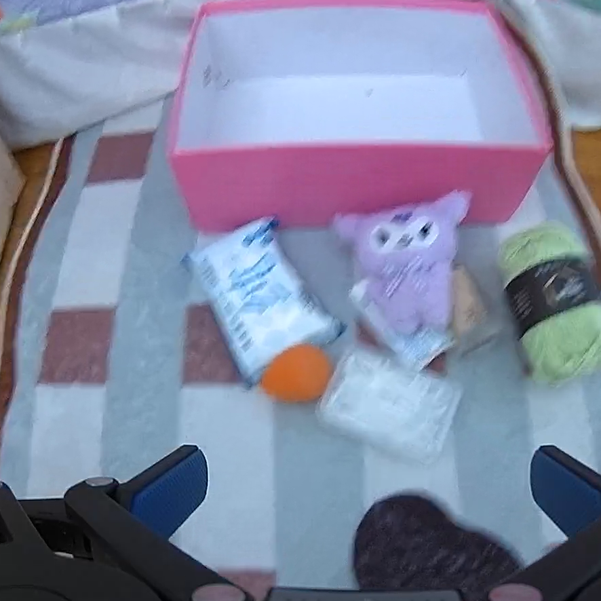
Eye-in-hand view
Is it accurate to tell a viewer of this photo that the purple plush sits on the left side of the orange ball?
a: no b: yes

a: no

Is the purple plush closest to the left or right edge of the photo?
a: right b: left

a: right

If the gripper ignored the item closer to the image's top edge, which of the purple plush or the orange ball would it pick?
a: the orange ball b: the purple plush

a: the orange ball

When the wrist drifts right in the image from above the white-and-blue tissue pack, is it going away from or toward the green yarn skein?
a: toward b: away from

a: toward

